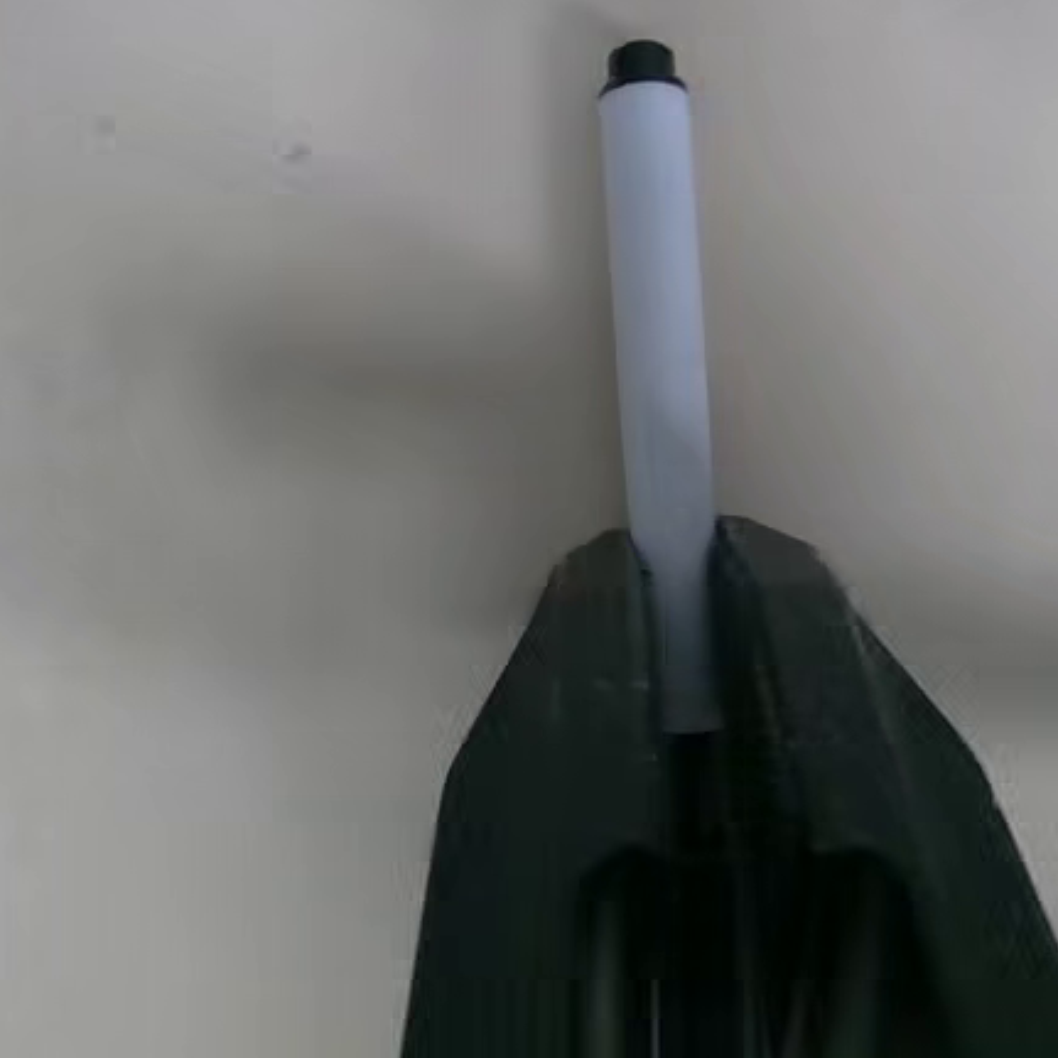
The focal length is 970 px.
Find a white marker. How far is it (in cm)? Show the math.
Pixel: (661, 396)
Opposite edges: (642, 80), (688, 729)
Size in pixels = sqrt((688 - 642)^2 + (729 - 80)^2) = 651 px
True size ≈ 6.1 cm
Depth = focal length * true size / size in pixels = 970 * 6.1 / 651 = 9.1 cm
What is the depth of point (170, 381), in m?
0.104
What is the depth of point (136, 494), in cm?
10.4
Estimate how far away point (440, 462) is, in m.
0.103
